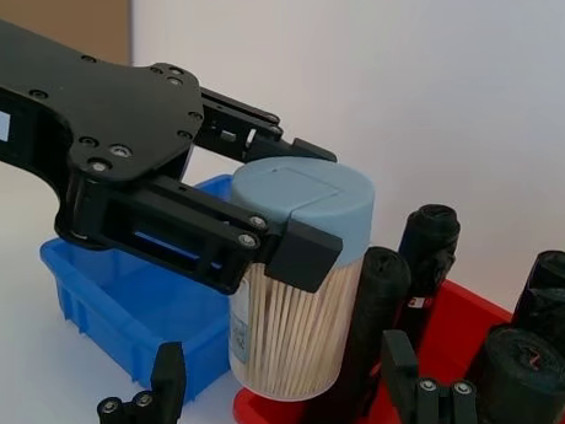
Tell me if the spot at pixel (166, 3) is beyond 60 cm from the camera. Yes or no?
yes
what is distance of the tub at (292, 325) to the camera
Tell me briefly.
Roughly 16.4 cm.
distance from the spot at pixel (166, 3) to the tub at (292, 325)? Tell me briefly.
About 70.2 cm apart.
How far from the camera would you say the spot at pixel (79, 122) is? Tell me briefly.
Depth: 13.0 cm.
